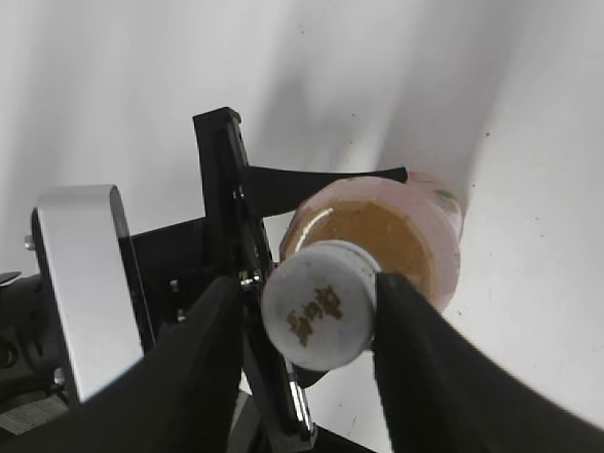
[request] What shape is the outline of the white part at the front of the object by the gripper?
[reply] Roughly round
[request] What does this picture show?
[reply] A black gripper is close to a rounded object with a white end and a brownish-orange part, over a plain pale surface.
[request] Please report the distance between the lens and the point located at (318, 304). Use a full sentence.
[reply] From the look of it, the point located at (318, 304) is 0.120 m from the camera.
[request] What's the camera's distance to the spot at pixel (23, 250)? Use a full sentence.
[reply] From the lens, the spot at pixel (23, 250) is about 0.435 m away.
[request] From this vantage point, how far off is the spot at pixel (384, 129)? Answer in a sentence.
[reply] The camera's distance to the spot at pixel (384, 129) comes out to 0.320 m.
[request] how far the point located at (318, 304) from the spot at pixel (23, 250)
Use a full sentence.
[reply] The real-world distance between the point located at (318, 304) and the spot at pixel (23, 250) is approximately 0.395 m.
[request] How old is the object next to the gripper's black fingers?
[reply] Can't tell from the photo
